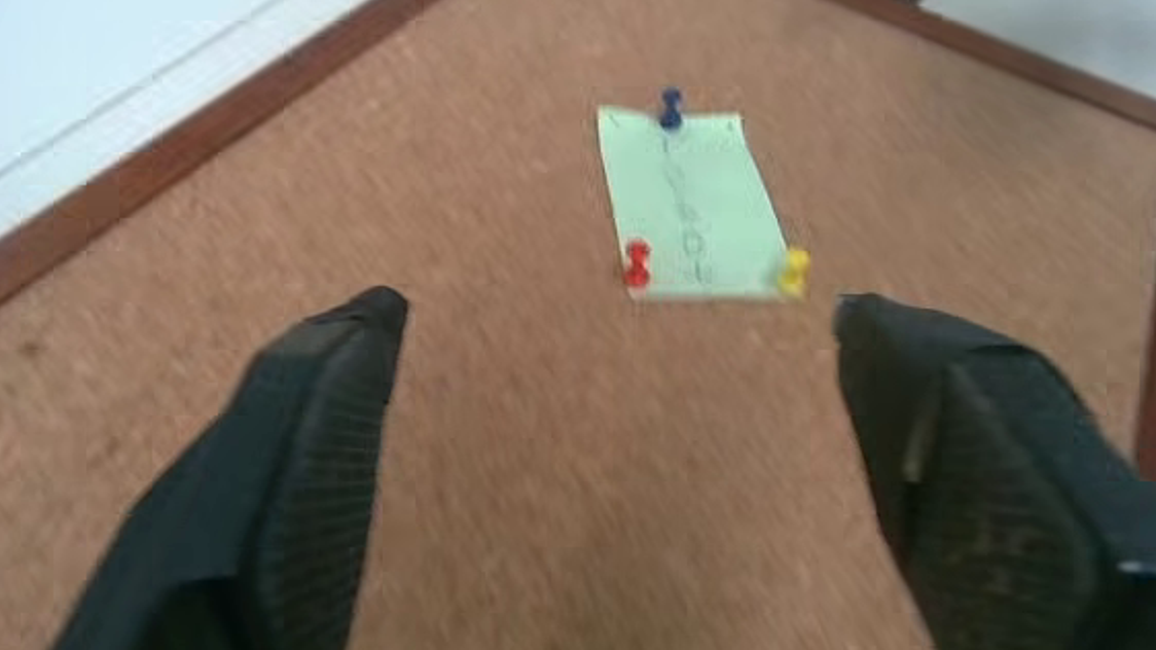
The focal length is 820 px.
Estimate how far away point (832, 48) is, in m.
0.317
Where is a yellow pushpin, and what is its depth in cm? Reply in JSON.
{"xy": [790, 280], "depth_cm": 23.0}
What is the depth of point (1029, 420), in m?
0.067
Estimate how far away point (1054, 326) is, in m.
0.234
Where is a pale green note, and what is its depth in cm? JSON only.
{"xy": [685, 188], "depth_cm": 25.6}
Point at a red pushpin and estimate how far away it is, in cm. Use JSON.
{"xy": [636, 272], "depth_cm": 22.7}
